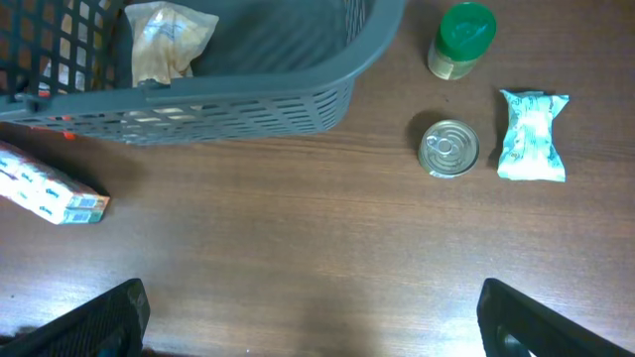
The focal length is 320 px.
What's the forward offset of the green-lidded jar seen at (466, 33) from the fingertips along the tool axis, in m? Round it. 0.36
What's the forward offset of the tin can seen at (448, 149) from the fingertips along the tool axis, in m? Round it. 0.34
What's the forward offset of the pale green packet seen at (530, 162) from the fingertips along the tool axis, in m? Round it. 0.32
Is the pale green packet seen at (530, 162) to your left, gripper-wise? No
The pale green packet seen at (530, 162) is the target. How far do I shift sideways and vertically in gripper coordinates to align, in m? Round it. 0.28 to the right and 0.08 down
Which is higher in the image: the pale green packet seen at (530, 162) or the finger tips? The pale green packet seen at (530, 162)
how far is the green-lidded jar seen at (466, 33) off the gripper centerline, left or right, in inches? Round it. 7 to the right
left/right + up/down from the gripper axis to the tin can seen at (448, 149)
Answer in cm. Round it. 18 to the right and 7 down
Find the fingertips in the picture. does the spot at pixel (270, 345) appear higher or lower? Lower
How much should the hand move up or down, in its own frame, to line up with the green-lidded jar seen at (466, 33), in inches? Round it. 3 up
